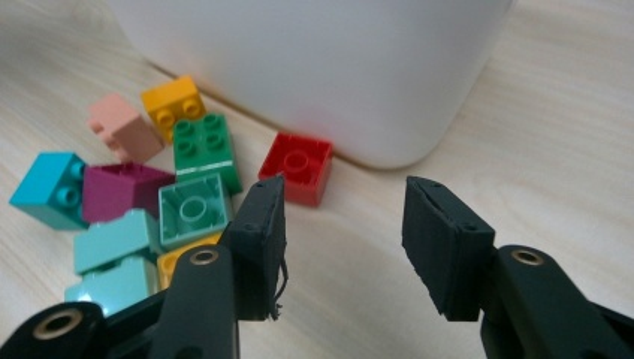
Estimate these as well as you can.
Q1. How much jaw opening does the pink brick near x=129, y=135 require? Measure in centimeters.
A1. ~2.4cm

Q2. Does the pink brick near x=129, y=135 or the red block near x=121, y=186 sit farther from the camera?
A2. the pink brick

